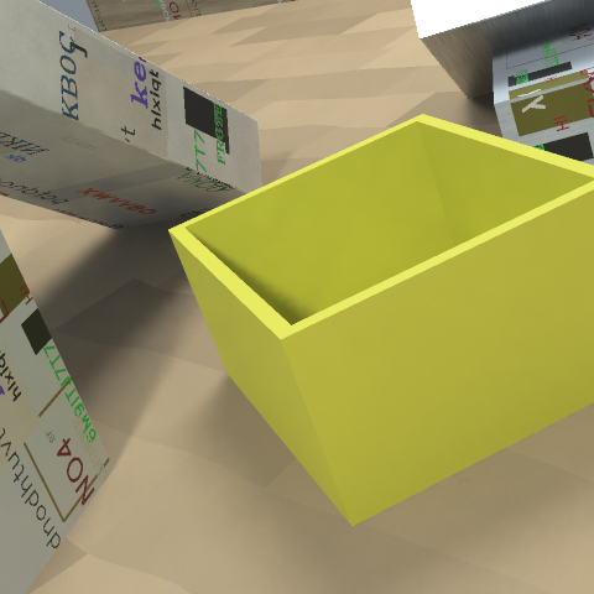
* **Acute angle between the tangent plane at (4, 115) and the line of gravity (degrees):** 54
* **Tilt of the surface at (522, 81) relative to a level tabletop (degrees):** 0
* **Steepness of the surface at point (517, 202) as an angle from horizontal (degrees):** 90
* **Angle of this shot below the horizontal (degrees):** 23
